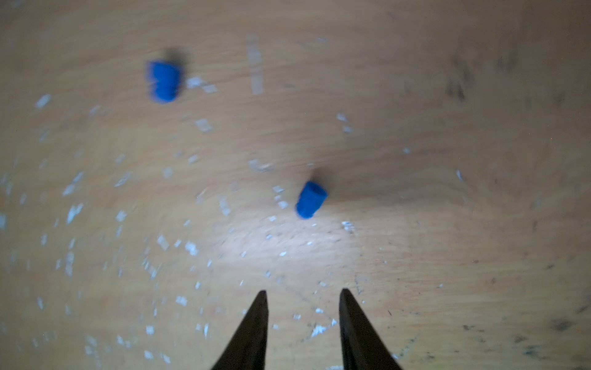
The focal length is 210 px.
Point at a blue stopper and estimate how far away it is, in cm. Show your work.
Location: (312, 195)
Opposite edges: (299, 215), (319, 185)
Size in the image = sqrt((319 - 299)^2 + (215 - 185)^2) = 36 px
True size: about 2.2 cm
Distance = focal length * true size / size in the image = 210 * 2.2 / 36 = 12.8 cm
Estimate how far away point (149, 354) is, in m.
0.20
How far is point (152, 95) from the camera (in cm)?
13.5
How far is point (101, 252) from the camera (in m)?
0.17
